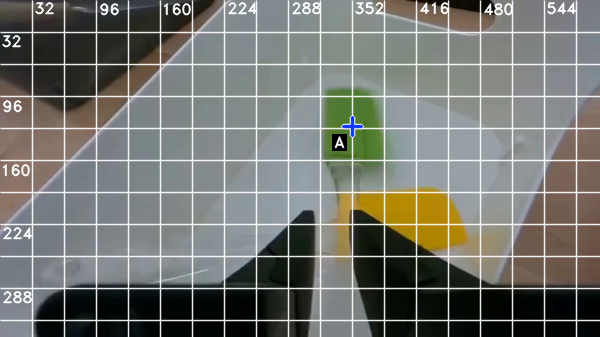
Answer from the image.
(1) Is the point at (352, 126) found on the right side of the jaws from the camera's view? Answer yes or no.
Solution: yes
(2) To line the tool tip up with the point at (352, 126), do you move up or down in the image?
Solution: up
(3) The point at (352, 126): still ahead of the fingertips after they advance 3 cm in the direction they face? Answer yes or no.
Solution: yes
